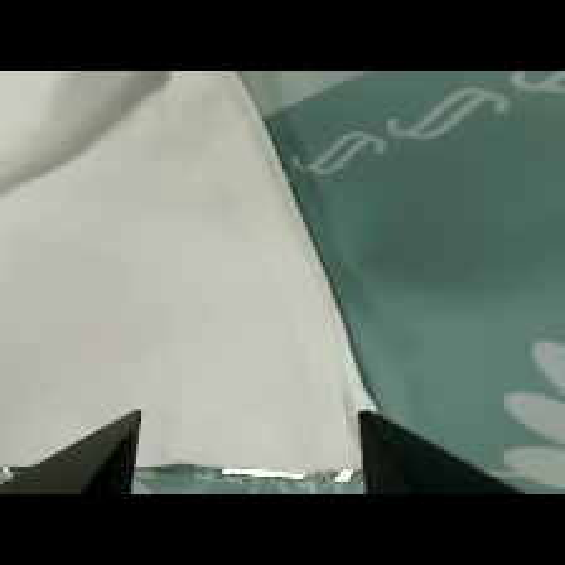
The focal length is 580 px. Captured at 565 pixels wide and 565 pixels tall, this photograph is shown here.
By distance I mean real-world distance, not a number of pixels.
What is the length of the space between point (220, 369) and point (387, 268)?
4.07 inches

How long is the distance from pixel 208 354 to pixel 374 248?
0.105 meters

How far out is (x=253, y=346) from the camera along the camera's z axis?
0.840 ft

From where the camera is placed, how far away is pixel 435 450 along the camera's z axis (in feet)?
0.522

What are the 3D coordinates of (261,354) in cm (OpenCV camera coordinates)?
(0.7, 1.8, 25.6)

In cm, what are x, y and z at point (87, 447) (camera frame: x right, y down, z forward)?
(-4.3, 3.7, 15.9)

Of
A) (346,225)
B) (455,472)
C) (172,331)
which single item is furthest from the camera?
(172,331)

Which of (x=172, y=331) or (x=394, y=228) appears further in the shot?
(x=172, y=331)

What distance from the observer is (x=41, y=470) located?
5.63 inches

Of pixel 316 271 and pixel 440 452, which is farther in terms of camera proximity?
pixel 316 271

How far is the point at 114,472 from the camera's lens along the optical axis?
0.544ft

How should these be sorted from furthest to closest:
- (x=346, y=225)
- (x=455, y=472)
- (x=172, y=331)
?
(x=172, y=331)
(x=346, y=225)
(x=455, y=472)

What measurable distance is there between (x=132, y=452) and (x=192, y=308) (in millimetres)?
96

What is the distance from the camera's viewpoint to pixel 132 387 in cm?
31.8

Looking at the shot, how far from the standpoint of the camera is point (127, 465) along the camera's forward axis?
0.178 m

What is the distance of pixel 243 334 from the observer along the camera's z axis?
25.6 cm

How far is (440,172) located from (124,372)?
8.08 inches

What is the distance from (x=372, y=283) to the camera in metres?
0.209

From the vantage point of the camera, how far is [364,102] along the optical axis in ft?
0.569

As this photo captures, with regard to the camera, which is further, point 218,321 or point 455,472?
point 218,321

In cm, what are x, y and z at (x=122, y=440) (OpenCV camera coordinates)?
(-3.6, 3.7, 17.1)

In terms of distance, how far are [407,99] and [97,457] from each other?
0.430ft
